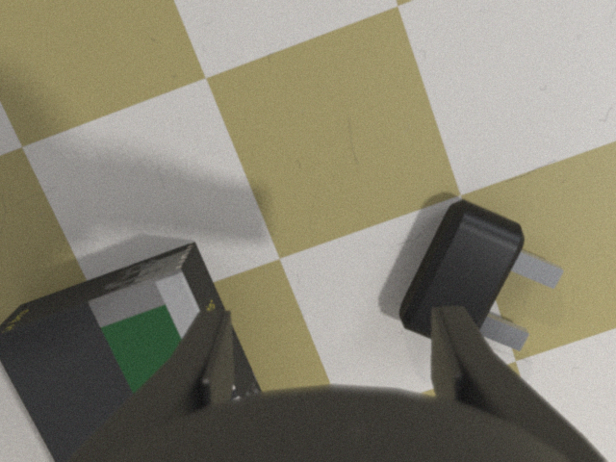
the box at pixel column 106, row 343 distance to camera: 22.9 centimetres
Distance (the box at pixel column 106, row 343, the plug at pixel column 473, row 272): 10.5 centimetres
sensor-to-plug at pixel column 473, row 272 distance: 23.1 centimetres
depth to the spot at column 346, row 281: 24.9 centimetres
the spot at column 1, row 45 depth value: 23.2 centimetres
the spot at column 512, row 197 depth value: 24.0 centimetres
the spot at column 172, row 298 camera distance: 22.4 centimetres
